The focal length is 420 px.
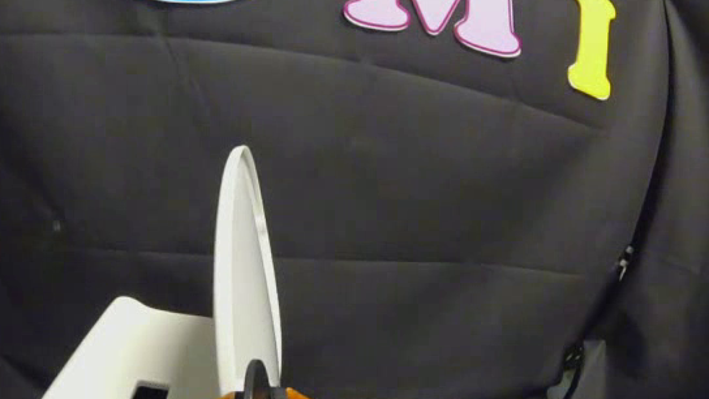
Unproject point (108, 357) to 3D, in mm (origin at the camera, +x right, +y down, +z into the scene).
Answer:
(-252, 194, 358)

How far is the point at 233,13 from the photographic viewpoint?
0.611 meters

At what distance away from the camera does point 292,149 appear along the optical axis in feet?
2.330

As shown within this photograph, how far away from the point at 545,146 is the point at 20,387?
1.409 meters

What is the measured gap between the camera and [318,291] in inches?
31.70

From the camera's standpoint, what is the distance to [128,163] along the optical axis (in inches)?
24.56

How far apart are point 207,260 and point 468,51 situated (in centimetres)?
67.4

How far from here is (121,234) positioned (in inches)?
25.73

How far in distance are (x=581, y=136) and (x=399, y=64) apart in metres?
0.510

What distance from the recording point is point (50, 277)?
0.633 metres

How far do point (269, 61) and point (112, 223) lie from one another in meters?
0.421

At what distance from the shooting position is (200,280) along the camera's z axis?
725 mm

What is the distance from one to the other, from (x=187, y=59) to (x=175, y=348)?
50.4 cm

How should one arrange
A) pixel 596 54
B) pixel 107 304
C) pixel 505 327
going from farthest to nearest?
pixel 505 327, pixel 596 54, pixel 107 304

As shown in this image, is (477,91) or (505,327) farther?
(505,327)

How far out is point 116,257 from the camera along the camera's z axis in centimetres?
66.3

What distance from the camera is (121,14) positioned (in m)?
0.546

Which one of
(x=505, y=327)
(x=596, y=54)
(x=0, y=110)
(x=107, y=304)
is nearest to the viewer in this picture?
(x=0, y=110)

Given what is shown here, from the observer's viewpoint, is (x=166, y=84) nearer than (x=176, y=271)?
Yes

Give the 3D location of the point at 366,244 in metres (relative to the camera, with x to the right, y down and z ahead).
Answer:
(0.025, 0.098, 0.806)

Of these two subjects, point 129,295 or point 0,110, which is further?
point 129,295

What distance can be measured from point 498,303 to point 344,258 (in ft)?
1.439

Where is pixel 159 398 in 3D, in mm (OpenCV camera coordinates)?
(-180, 224, 333)
